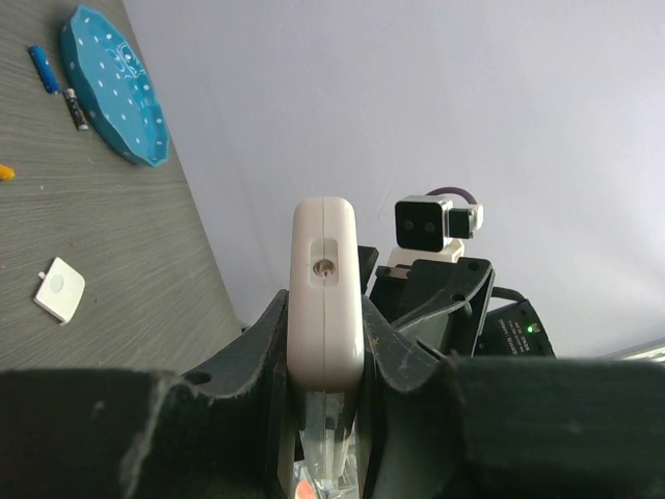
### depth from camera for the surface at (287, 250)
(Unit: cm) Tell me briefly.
About 77.2 cm.

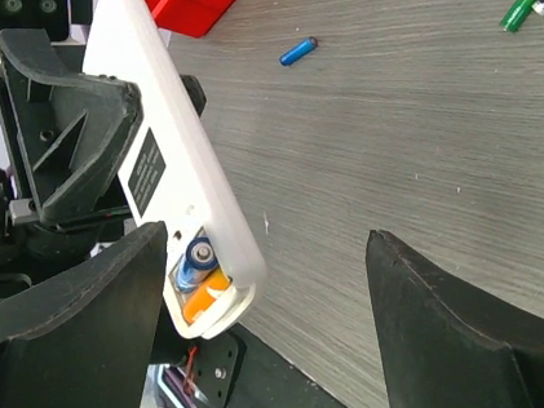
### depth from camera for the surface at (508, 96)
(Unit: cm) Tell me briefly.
About 30.3 cm.

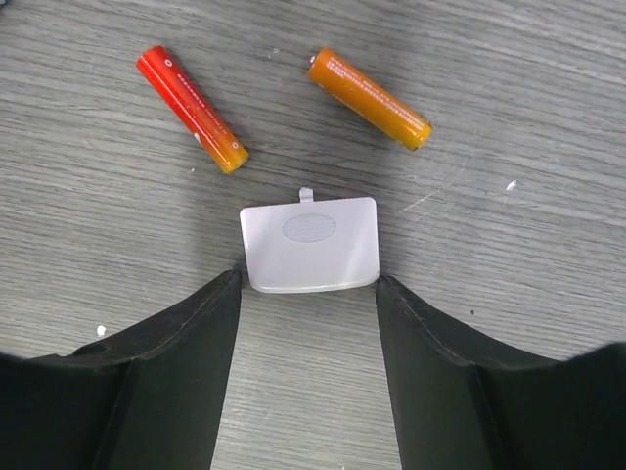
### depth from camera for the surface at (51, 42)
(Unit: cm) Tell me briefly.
About 11.9 cm.

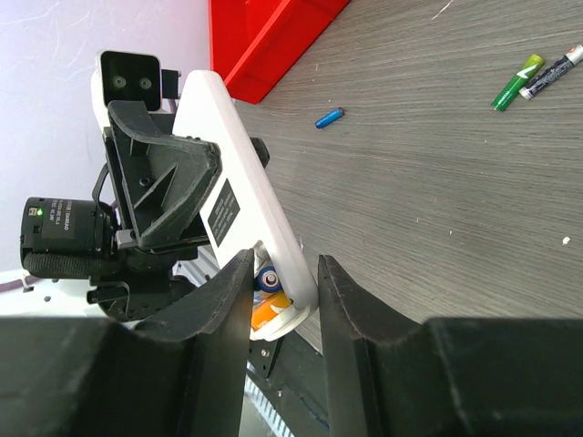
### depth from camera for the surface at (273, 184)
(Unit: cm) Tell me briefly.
About 52.7 cm.

